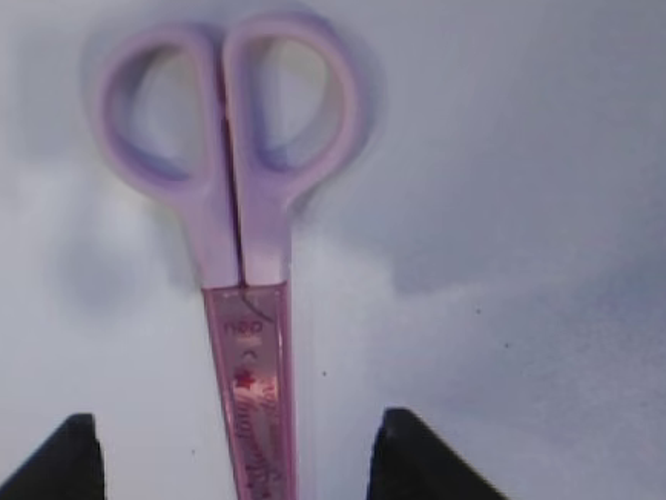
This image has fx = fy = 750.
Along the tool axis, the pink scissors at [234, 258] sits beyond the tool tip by 0.047 metres.
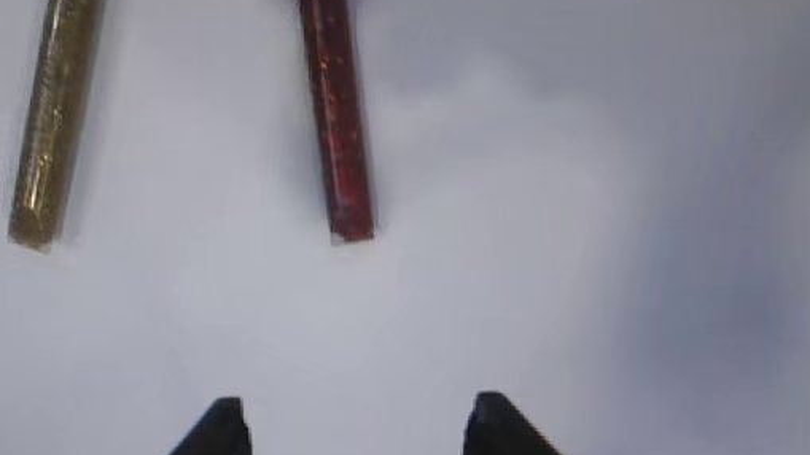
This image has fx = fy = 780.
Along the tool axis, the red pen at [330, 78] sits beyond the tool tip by 0.131 metres.
